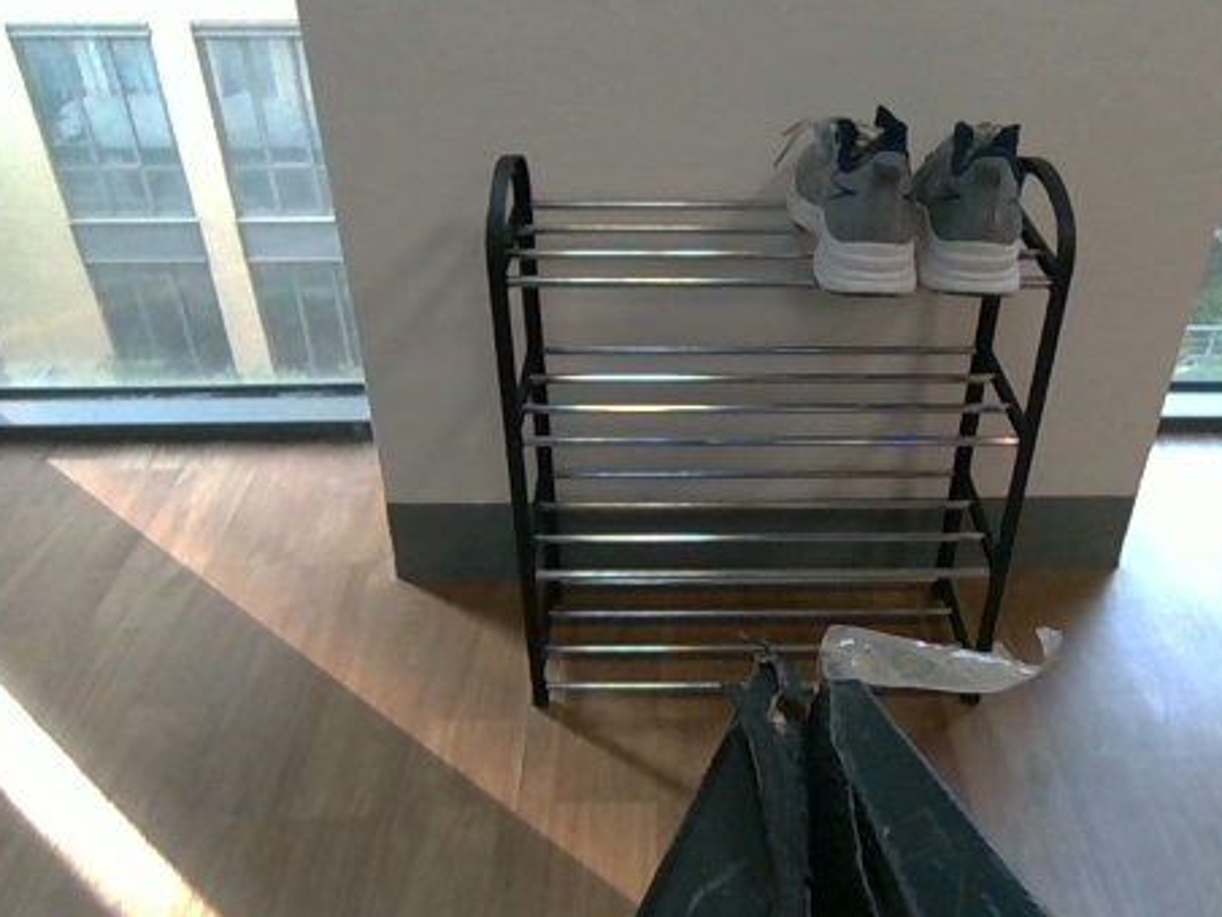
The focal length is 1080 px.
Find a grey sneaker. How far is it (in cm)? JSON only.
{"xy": [966, 179], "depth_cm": 80.8}
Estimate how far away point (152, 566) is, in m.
1.24
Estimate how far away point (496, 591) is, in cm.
121.7
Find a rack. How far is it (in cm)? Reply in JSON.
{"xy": [739, 482], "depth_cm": 123.9}
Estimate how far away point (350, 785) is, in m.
0.98
